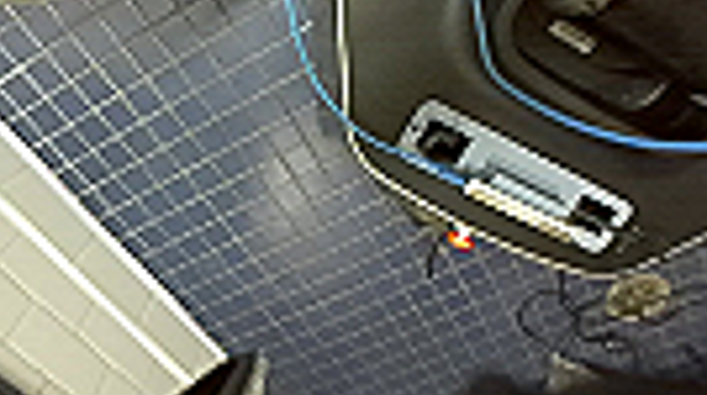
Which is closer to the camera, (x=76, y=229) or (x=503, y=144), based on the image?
(x=503, y=144)

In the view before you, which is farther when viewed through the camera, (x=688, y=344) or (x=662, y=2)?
(x=688, y=344)

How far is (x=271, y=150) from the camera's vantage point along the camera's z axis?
0.744 metres

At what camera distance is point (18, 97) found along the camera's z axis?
0.682 metres

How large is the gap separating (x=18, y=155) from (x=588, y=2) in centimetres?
78.3

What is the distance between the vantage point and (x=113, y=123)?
2.329ft

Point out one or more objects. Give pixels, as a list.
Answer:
- blue cable (313, 71)

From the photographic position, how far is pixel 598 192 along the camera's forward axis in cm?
42.0

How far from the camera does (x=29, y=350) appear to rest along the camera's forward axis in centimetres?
59.5

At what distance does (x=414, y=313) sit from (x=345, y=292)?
0.142 metres

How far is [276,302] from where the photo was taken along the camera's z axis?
0.896m

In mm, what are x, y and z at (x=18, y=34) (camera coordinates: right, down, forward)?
(-480, -235, 640)

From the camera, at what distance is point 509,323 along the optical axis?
0.940 meters

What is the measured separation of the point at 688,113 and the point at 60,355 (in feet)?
2.558

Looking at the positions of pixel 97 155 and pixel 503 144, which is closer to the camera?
pixel 503 144

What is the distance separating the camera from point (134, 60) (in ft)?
2.187

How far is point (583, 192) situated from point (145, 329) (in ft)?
2.301

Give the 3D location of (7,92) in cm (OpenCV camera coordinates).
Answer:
(-52.4, -16.0, 67.8)
